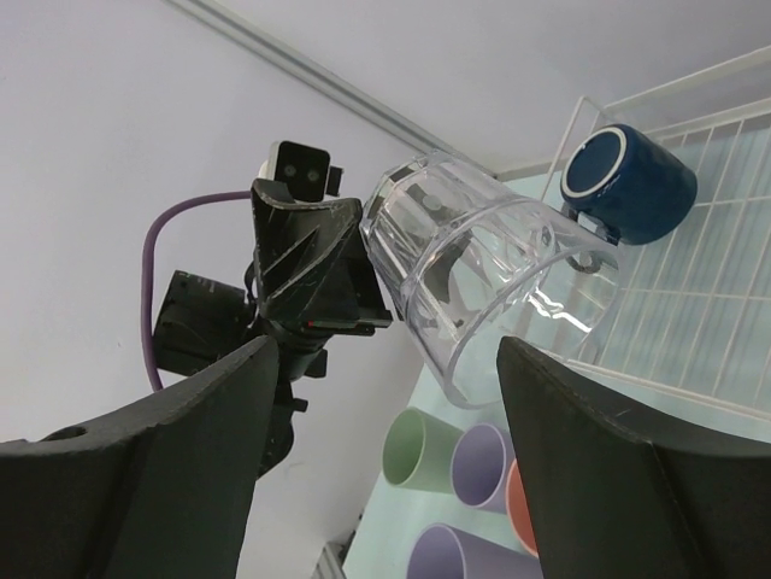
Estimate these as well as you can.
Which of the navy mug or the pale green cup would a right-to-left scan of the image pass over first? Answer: The navy mug.
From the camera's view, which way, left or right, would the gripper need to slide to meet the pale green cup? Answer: Right.
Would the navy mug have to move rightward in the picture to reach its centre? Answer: No.
